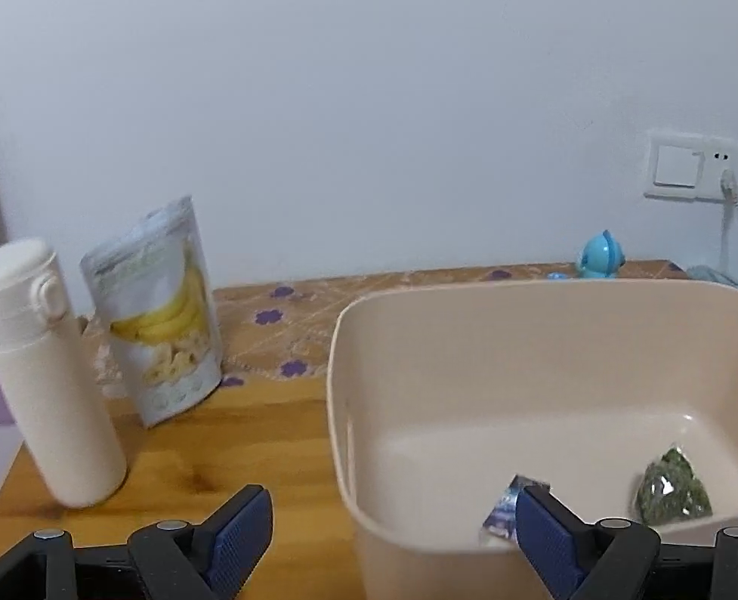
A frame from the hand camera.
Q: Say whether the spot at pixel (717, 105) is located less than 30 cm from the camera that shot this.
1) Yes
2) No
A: 2
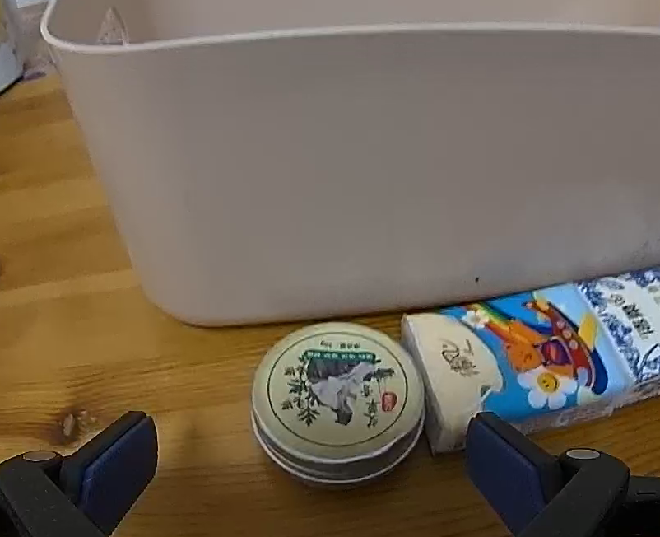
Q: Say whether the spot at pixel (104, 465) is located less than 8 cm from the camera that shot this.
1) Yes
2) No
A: 2
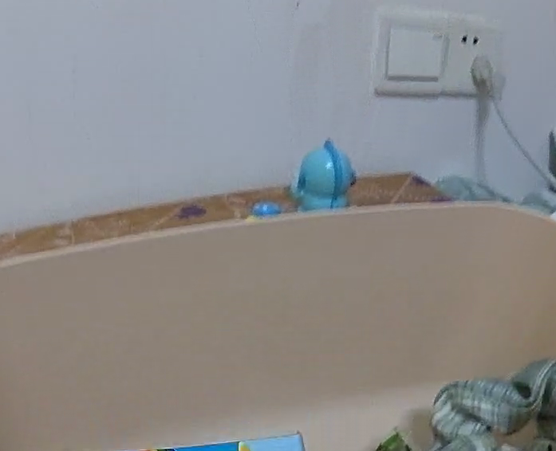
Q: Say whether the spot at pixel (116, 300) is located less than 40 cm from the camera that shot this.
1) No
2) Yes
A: 2
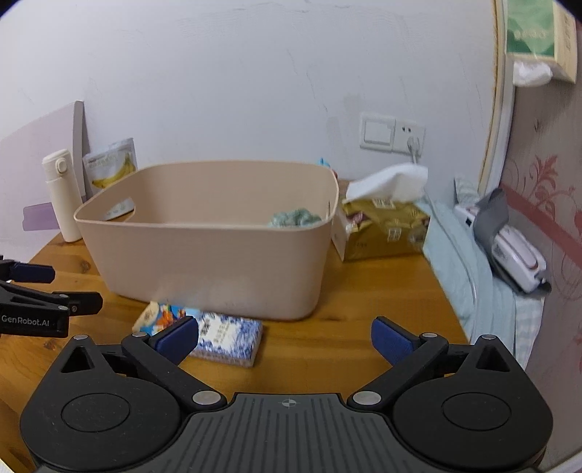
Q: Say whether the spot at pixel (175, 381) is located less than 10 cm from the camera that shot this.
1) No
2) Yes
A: 2
